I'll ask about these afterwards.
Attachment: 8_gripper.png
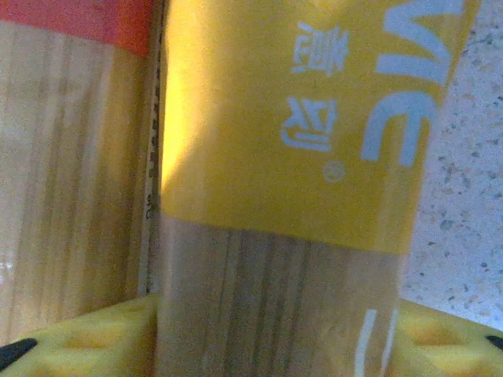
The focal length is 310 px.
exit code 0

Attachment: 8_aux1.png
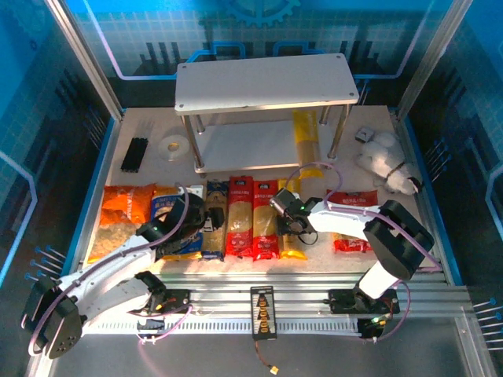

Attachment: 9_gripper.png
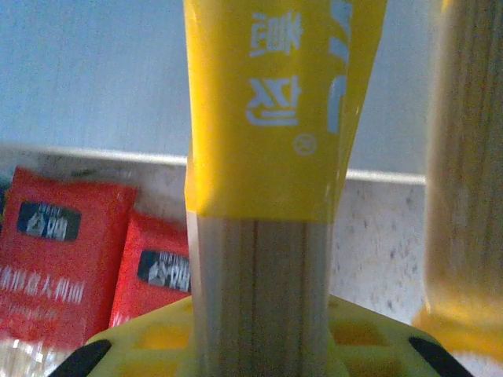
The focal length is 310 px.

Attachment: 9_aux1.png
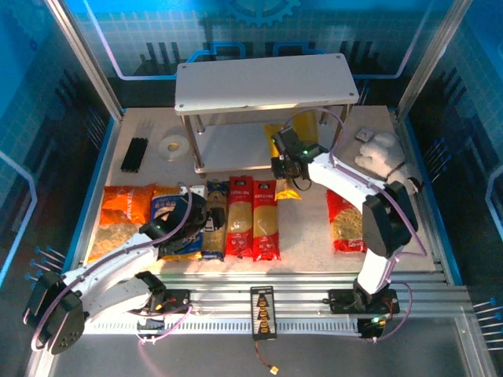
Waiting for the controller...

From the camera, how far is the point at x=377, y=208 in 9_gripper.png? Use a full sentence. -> Relative to the camera, the point at x=377, y=208 in 9_gripper.png sits at a depth of 20.1 cm.
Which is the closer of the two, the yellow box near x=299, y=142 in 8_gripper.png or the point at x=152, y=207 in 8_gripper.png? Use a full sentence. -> When the yellow box near x=299, y=142 in 8_gripper.png and the point at x=152, y=207 in 8_gripper.png are compared by distance to the camera, the closer is the yellow box near x=299, y=142 in 8_gripper.png.
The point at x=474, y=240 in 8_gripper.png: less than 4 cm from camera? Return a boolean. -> false
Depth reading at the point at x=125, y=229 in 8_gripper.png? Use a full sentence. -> The distance from the camera to the point at x=125, y=229 in 8_gripper.png is 7.5 cm.
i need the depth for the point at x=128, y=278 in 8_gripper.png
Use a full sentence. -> Measured from the camera, the point at x=128, y=278 in 8_gripper.png is 8.0 cm away.
